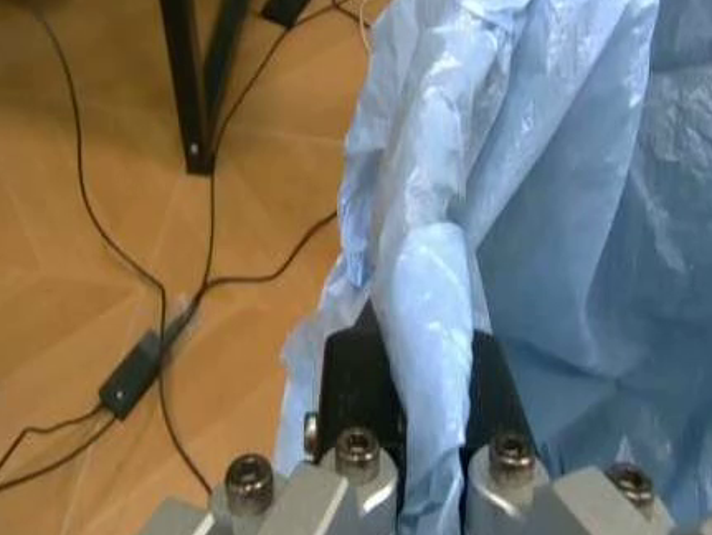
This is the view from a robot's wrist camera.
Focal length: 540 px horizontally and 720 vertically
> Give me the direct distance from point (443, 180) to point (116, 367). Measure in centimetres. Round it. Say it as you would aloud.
Ninety-eight centimetres
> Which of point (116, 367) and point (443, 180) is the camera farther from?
Point (116, 367)
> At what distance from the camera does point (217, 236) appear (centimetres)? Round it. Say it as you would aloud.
One hundred thirteen centimetres
